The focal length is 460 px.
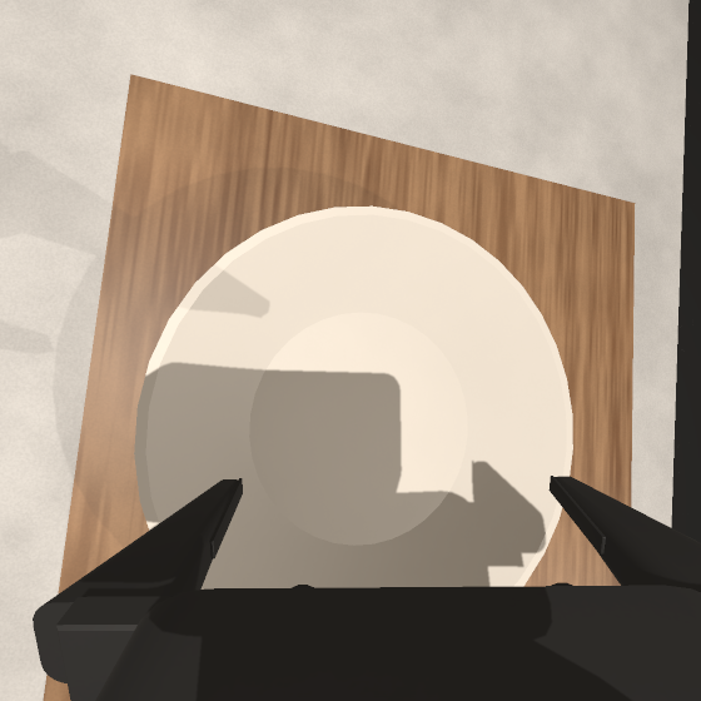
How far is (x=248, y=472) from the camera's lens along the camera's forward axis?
0.156m

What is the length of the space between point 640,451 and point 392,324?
13.6 cm

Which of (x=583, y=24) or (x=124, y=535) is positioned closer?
(x=124, y=535)

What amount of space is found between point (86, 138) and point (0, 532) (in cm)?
12.8

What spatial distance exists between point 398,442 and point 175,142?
0.441ft

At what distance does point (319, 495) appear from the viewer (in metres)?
0.163

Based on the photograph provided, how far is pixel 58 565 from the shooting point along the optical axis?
0.466 ft

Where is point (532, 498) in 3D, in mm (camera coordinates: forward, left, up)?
(172, -68, -55)

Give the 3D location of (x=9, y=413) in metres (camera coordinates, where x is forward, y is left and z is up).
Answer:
(0.142, 0.105, -0.019)

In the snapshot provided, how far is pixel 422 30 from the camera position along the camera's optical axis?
0.197 m

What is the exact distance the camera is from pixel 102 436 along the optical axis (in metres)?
0.148

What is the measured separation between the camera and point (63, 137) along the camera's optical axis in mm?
152

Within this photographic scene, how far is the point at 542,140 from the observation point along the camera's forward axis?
211 millimetres

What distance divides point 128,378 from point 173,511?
0.154 feet

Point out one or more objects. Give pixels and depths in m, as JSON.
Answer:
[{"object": "plate", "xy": [359, 408], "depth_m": 0.170}]

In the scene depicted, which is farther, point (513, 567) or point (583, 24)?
point (583, 24)

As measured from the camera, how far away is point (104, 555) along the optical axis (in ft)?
0.478
